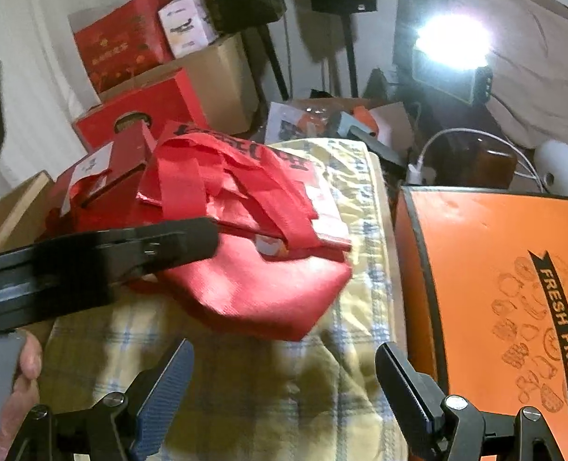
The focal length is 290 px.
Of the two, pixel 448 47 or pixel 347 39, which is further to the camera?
pixel 347 39

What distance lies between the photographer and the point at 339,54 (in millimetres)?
886

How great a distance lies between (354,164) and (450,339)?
0.199 m

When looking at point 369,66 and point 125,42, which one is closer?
point 125,42

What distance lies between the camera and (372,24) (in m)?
0.777

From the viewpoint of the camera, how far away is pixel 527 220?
0.193m

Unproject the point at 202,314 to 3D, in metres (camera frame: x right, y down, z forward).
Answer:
(-0.040, 0.040, 0.132)

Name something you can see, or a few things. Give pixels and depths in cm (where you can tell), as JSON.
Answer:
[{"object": "cloth", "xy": [269, 445], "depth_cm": 13.7}, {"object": "sofa", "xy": [539, 72]}, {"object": "bag", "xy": [264, 287], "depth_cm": 15.5}, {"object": "glaring lamp", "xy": [451, 39]}]

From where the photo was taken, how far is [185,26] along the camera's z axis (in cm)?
55.9

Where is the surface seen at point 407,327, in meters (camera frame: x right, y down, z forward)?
(0.088, 0.066, 0.181)

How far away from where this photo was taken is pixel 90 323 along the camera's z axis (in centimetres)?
22.3

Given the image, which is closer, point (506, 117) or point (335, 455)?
point (335, 455)

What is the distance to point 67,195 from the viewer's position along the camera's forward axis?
197 mm

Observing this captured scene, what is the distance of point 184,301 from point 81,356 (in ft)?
0.569

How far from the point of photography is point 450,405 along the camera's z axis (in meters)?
0.062

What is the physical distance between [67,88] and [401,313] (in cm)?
91.1

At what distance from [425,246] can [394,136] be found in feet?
1.709

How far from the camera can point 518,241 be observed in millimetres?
182
